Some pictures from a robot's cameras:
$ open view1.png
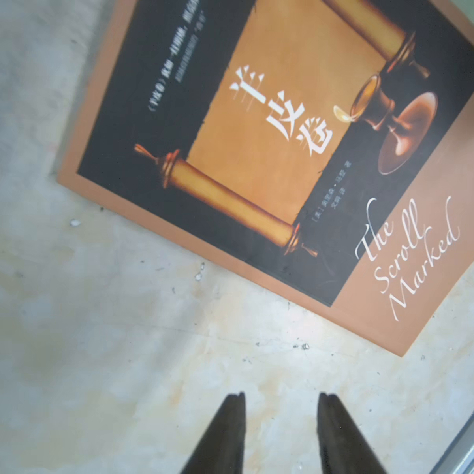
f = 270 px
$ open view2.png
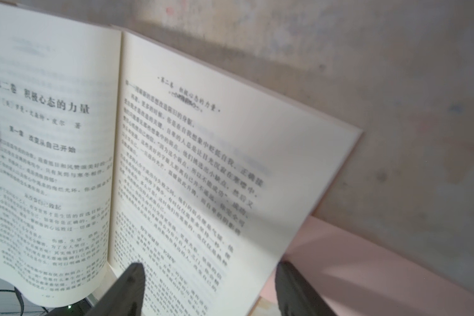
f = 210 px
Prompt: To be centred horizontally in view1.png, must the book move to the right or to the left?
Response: left

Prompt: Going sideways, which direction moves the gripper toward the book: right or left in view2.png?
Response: left

